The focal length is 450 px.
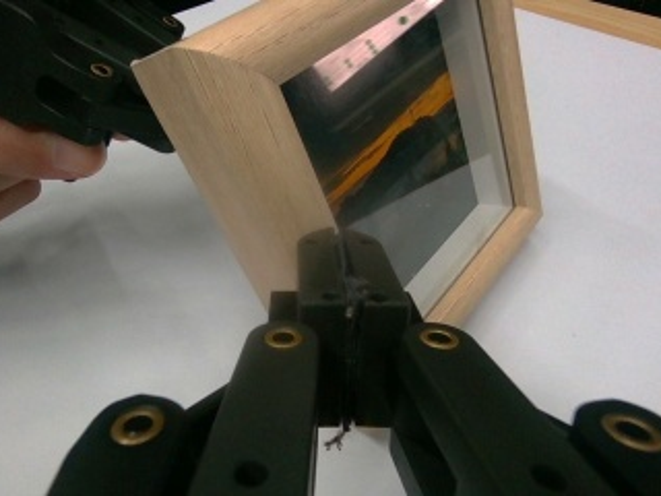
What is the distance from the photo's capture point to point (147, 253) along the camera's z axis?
0.207 m

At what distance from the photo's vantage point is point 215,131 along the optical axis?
0.087 meters

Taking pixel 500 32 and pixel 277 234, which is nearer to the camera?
pixel 277 234

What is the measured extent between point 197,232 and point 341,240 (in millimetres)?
134

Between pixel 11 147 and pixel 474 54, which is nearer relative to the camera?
pixel 11 147

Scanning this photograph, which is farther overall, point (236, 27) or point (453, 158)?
point (453, 158)

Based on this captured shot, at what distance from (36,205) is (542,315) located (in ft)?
0.831

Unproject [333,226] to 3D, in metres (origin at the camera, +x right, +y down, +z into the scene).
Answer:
(0.000, -0.005, 0.109)

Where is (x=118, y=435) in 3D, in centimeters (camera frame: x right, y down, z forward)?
(-2.5, 2.2, 5.2)

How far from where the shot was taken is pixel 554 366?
165mm

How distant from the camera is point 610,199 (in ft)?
0.723

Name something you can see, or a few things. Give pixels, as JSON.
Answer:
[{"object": "glass", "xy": [412, 145]}]

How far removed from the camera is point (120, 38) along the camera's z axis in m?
0.136

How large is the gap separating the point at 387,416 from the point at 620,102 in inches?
10.76

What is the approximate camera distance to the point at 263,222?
9.6 cm

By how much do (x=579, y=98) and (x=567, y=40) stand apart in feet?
0.251

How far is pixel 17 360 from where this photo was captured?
6.69 inches

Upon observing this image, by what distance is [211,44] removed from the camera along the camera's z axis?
0.270 ft
